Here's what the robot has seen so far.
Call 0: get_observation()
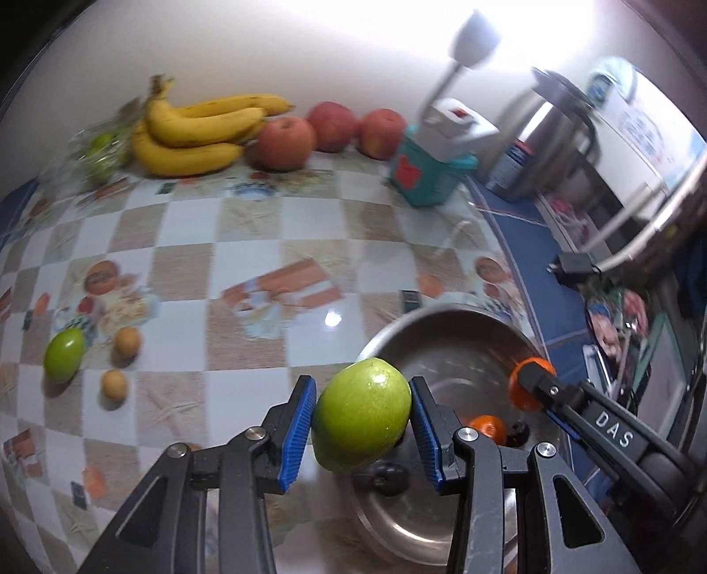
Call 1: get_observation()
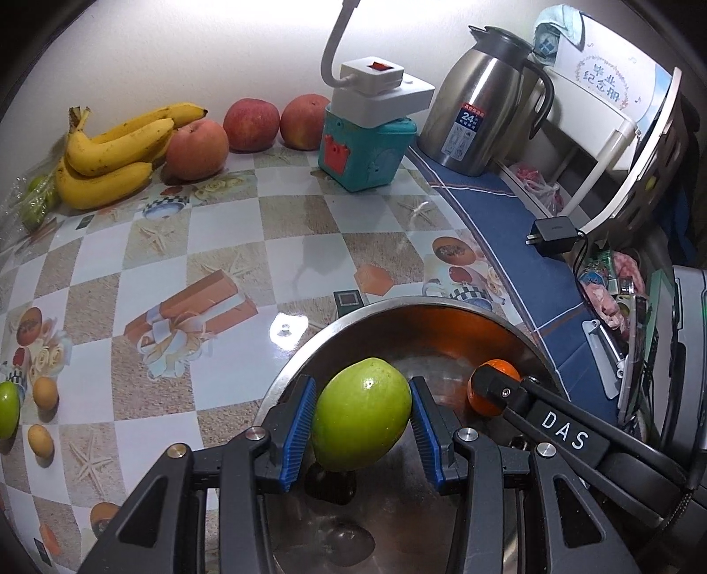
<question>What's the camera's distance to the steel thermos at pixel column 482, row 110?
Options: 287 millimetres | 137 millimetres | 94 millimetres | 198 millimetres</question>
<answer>287 millimetres</answer>
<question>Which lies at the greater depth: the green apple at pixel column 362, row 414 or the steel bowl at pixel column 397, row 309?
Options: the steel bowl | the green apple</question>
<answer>the steel bowl</answer>
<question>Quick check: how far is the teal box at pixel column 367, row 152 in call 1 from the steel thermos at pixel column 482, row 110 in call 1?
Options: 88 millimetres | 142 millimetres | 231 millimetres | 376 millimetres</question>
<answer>231 millimetres</answer>
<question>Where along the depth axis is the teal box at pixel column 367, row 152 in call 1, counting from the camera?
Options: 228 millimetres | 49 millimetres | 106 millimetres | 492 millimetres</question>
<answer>228 millimetres</answer>
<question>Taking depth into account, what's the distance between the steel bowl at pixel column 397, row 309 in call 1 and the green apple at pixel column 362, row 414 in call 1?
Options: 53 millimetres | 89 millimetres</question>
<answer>89 millimetres</answer>
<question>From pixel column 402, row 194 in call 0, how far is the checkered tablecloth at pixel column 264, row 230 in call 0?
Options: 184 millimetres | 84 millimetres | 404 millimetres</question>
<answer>184 millimetres</answer>
